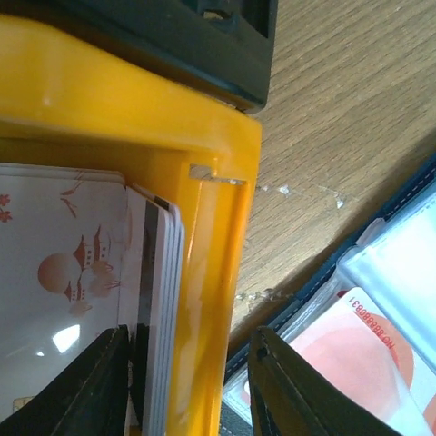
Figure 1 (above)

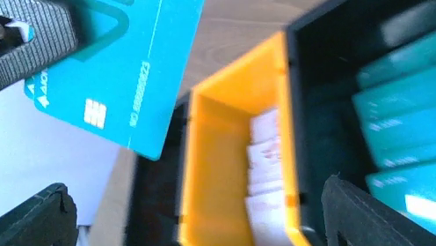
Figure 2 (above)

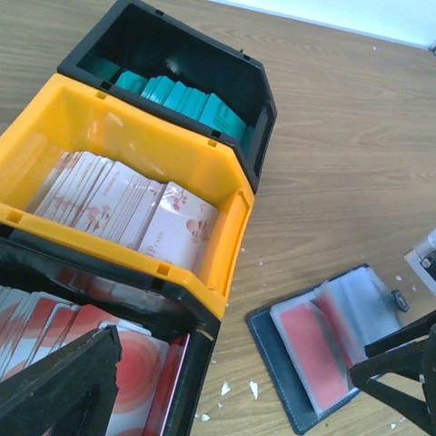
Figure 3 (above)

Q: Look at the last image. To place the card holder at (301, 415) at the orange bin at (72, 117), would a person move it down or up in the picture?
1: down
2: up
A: 2
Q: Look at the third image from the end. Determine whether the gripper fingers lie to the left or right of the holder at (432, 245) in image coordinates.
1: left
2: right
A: 1
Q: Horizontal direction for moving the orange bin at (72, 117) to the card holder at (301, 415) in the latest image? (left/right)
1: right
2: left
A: 1
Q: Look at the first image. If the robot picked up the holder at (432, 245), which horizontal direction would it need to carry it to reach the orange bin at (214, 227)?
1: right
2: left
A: 2
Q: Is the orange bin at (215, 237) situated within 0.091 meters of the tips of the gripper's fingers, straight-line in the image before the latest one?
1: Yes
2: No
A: 2
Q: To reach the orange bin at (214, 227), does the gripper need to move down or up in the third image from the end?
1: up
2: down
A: 1
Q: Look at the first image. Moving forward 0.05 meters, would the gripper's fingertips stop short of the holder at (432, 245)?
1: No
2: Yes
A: 1
